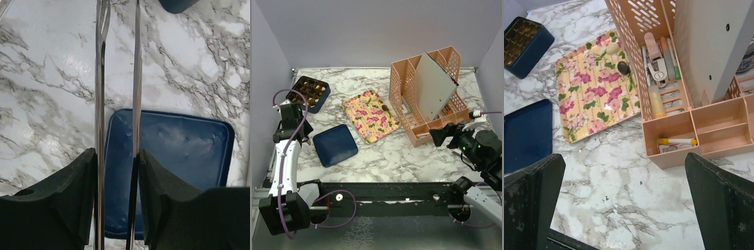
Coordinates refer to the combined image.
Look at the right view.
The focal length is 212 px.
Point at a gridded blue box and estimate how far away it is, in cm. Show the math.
Position in the image: (531, 57)
Endpoints: (504, 67), (539, 23)
Apparent size = sqrt((539 - 504)^2 + (67 - 23)^2) = 56 px
Actual size: about 18.2 cm
Distance = focal length * actual size / apparent size = 212 * 18.2 / 56 = 68.9 cm
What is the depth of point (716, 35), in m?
0.273
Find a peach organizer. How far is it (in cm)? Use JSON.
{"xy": [716, 116], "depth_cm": 36.1}
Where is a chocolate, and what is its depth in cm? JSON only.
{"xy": [623, 66], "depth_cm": 51.8}
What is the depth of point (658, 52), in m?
0.479
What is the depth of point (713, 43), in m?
0.288
